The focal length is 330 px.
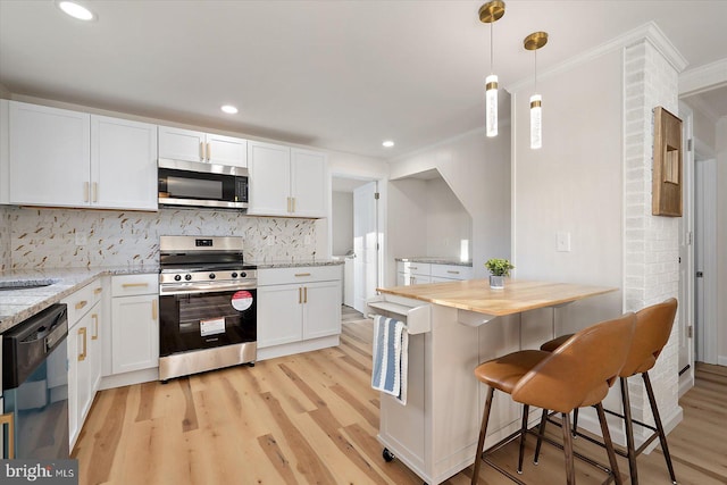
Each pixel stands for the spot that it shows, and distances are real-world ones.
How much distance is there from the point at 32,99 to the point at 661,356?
4947 millimetres

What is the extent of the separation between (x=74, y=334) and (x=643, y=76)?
3.46 meters

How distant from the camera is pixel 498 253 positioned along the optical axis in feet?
11.6

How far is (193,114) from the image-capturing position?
3.08 metres

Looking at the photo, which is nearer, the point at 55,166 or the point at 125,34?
the point at 125,34

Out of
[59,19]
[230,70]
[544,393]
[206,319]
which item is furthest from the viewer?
[206,319]

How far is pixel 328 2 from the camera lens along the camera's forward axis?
163cm

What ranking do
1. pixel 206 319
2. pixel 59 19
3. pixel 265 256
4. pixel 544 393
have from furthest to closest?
pixel 265 256
pixel 206 319
pixel 59 19
pixel 544 393

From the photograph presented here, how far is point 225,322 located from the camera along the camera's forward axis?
9.76ft

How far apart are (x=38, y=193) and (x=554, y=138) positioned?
12.4 ft

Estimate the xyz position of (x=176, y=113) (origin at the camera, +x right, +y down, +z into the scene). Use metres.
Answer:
(-1.73, -1.20, 3.05)

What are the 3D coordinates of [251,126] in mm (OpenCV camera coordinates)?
(-1168, -1209, 3432)

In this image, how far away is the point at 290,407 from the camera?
2.33 m

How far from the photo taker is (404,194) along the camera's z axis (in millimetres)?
4941

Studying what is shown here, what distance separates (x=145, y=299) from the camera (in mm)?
2678

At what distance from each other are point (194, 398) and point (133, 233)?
1.66 meters

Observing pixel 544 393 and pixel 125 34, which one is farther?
pixel 125 34

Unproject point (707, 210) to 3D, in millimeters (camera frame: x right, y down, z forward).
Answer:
(3213, -297, 3074)

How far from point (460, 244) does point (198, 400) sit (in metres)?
3.54

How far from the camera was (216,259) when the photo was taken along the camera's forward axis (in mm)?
3359

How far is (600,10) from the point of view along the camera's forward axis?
1.68 metres

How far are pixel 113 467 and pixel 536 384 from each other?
2.11 m

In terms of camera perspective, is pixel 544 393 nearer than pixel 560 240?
Yes
